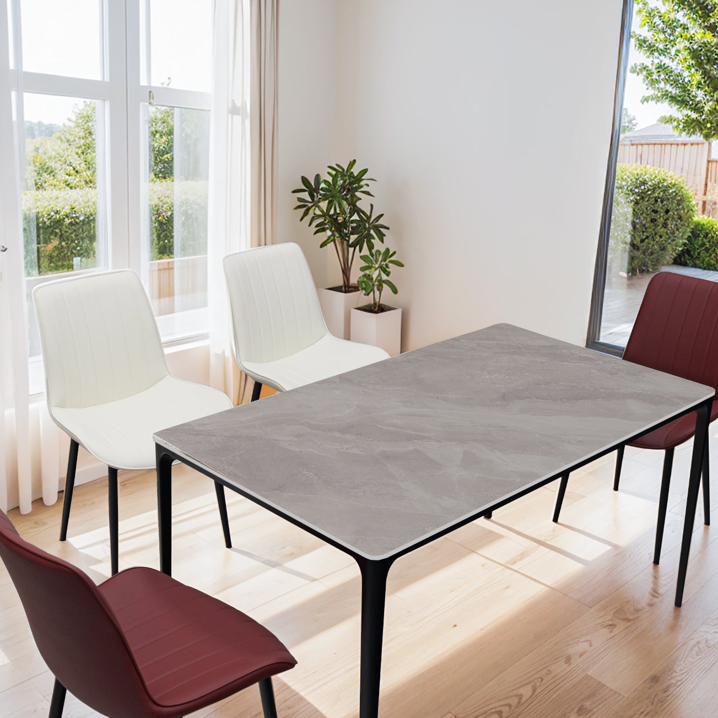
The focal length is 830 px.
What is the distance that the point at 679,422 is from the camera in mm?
2745

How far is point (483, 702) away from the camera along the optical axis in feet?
6.99

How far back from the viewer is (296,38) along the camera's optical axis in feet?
15.0

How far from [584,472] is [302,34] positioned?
2.81 m

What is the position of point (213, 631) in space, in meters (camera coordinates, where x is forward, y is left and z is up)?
(1.65, 0.29, -0.54)

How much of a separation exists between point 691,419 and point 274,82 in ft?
8.70

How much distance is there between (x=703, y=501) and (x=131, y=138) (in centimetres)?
278

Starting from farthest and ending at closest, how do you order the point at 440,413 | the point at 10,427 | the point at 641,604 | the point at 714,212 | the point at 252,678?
the point at 714,212 → the point at 10,427 → the point at 641,604 → the point at 440,413 → the point at 252,678

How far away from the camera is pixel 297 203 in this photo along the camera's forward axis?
472 cm

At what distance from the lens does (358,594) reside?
2.61m

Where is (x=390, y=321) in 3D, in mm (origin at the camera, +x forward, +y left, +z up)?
(4735, -183, 212)

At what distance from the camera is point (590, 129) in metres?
4.18

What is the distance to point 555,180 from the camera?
4.27 meters

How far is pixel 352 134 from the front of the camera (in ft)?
16.2

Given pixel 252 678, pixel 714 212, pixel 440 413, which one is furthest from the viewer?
pixel 714 212

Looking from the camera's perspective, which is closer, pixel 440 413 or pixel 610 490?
pixel 440 413

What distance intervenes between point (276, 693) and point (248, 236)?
2.56 meters

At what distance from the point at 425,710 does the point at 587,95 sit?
3149 millimetres

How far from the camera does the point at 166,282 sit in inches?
158

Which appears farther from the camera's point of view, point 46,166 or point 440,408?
point 46,166

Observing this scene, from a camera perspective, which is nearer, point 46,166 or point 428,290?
point 46,166

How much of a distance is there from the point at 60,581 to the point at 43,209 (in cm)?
249

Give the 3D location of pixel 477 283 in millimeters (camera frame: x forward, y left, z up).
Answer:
(4606, -658, 418)
